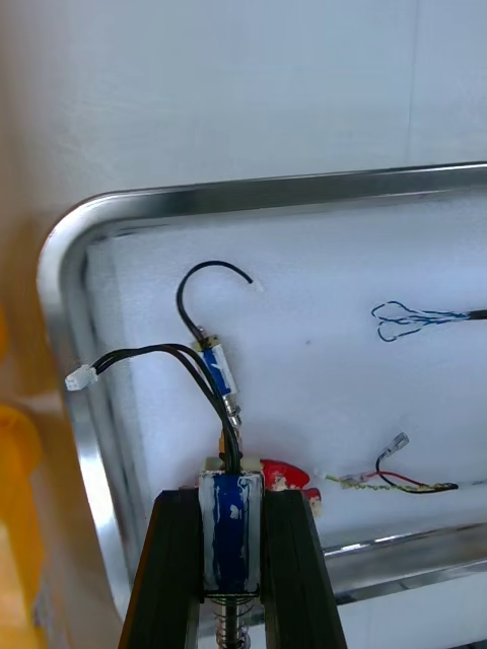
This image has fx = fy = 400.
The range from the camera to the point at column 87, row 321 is 18.5 centimetres.
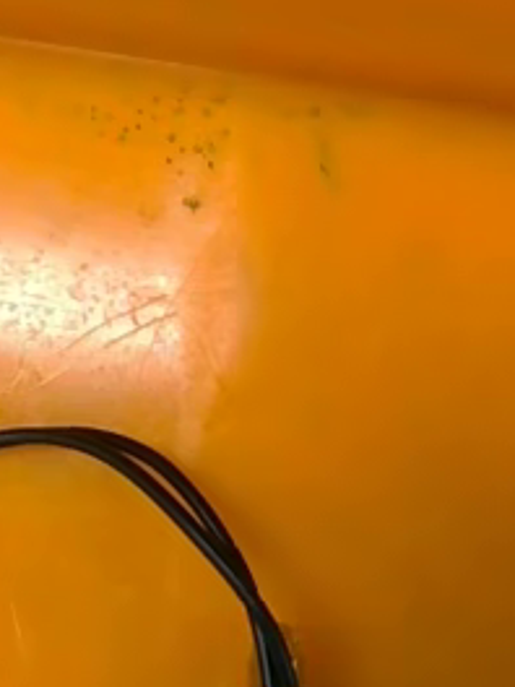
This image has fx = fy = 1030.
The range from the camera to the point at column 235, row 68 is 11.8 centimetres.
